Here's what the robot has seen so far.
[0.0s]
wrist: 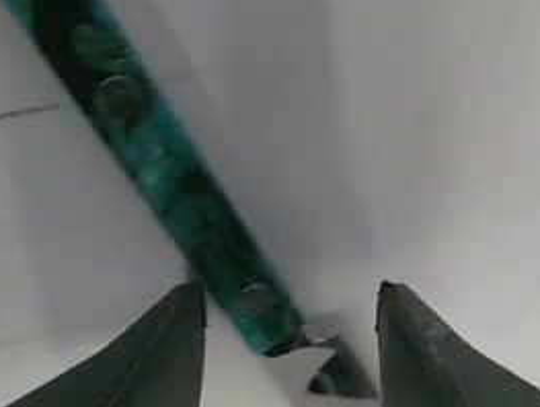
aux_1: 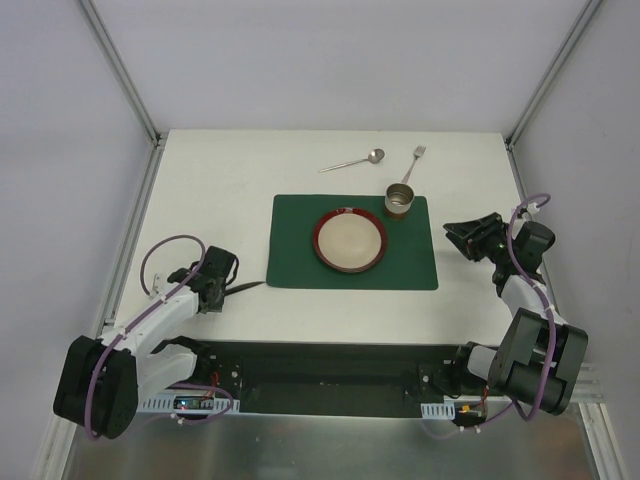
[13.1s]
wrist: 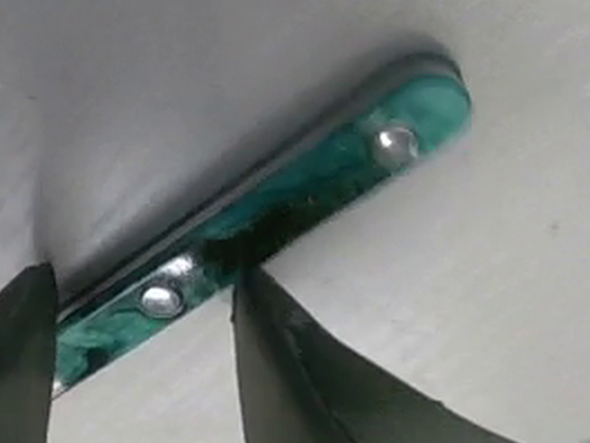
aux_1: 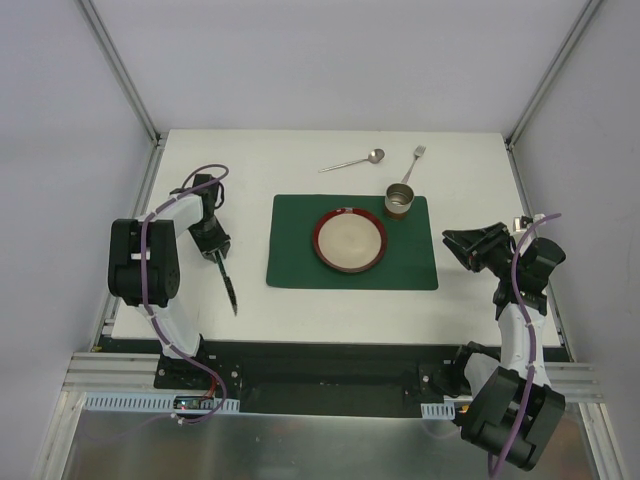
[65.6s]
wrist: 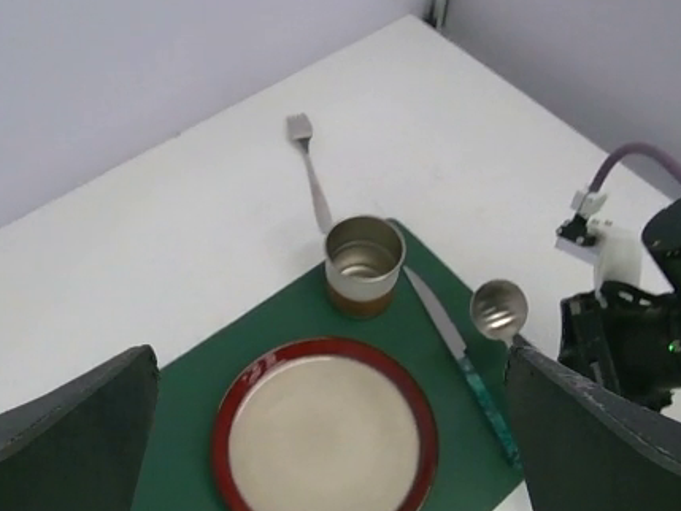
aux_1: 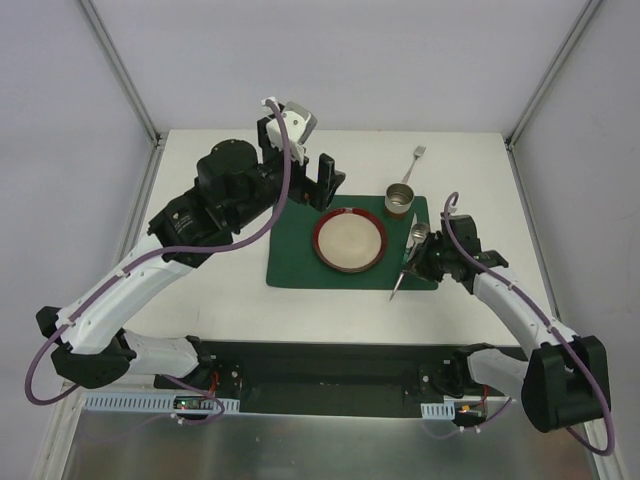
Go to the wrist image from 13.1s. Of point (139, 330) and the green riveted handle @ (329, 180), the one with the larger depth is point (139, 330).
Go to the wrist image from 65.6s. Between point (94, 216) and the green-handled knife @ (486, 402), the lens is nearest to the green-handled knife @ (486, 402).
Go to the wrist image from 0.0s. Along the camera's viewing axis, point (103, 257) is 13.9 centimeters out.
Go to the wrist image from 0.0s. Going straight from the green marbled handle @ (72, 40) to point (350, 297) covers 7.3 centimeters.
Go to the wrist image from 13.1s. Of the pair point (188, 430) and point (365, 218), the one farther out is point (188, 430).
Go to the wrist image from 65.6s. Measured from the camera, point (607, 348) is 41.9 centimeters away.
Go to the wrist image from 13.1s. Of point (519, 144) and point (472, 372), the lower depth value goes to point (519, 144).
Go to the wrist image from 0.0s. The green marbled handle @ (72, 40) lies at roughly 11.6 centimeters from the camera.
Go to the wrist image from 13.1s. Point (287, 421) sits 9.6 centimeters from the camera.
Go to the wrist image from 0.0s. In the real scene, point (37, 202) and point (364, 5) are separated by 6.2 centimeters, point to point.
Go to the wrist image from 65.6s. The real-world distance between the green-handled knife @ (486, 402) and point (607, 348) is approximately 18.6 centimeters.
